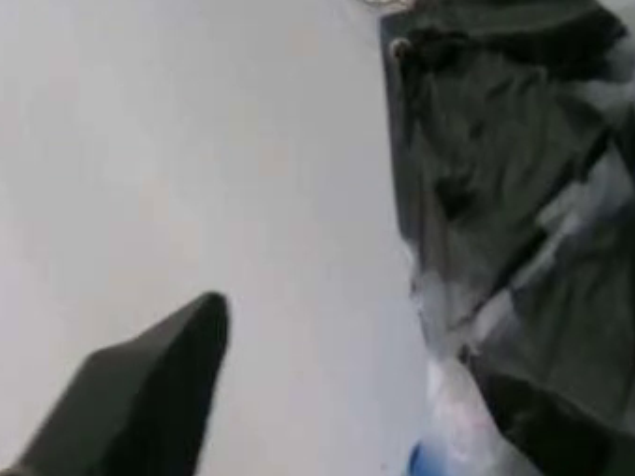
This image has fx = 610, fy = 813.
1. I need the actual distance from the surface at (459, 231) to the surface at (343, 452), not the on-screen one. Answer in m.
Roughly 0.144 m.
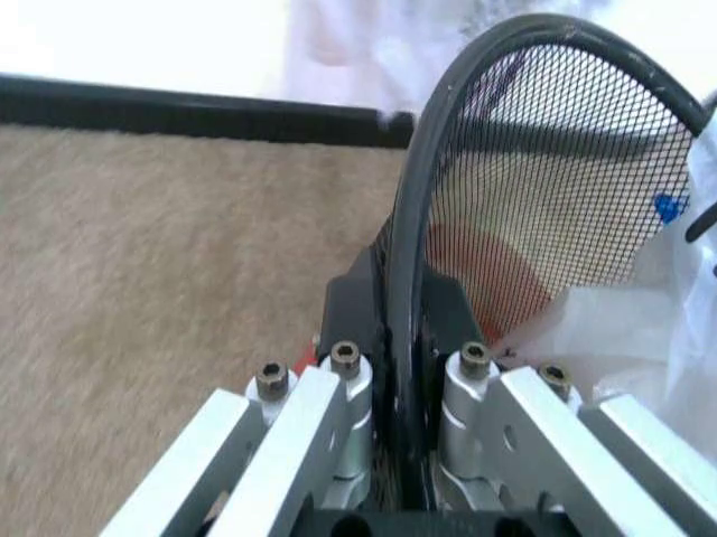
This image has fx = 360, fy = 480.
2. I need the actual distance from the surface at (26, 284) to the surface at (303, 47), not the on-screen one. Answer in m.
Roughly 0.300 m.
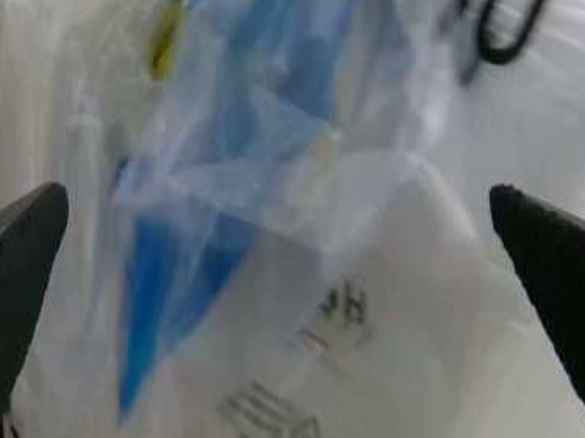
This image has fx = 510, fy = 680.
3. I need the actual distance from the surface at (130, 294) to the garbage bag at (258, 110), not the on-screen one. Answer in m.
Roughly 0.116 m.
